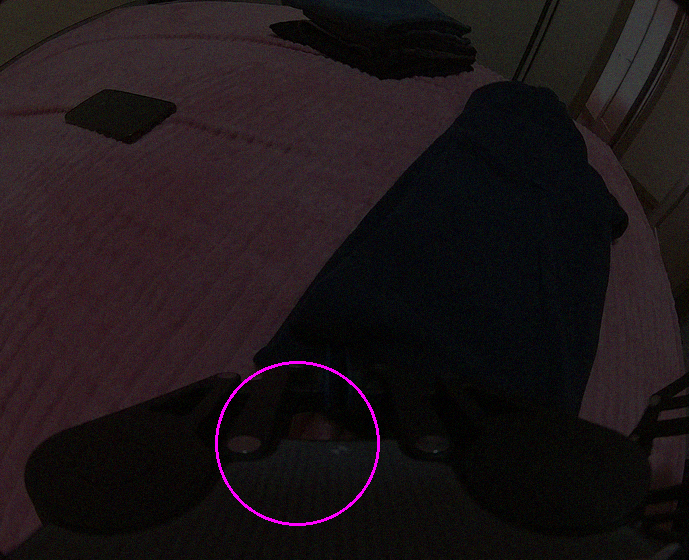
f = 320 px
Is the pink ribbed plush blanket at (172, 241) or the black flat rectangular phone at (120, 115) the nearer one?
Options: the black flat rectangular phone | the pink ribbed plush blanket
the pink ribbed plush blanket
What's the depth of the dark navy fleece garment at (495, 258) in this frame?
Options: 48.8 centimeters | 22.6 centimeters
22.6 centimeters
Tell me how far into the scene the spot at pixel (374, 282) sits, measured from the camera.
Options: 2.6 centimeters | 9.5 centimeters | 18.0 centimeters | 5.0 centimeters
18.0 centimeters
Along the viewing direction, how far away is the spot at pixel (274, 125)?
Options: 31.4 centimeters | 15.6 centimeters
31.4 centimeters
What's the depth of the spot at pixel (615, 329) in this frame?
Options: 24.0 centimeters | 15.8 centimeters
24.0 centimeters
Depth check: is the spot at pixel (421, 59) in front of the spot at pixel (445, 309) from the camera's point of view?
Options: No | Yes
No
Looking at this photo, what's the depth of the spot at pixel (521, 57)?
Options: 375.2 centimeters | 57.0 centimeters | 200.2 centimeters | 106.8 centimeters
106.8 centimeters
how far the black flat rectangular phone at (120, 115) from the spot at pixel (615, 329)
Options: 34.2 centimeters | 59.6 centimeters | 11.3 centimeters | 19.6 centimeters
59.6 centimeters
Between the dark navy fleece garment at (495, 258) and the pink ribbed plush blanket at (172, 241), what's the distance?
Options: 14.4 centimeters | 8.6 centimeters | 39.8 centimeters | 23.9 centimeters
23.9 centimeters
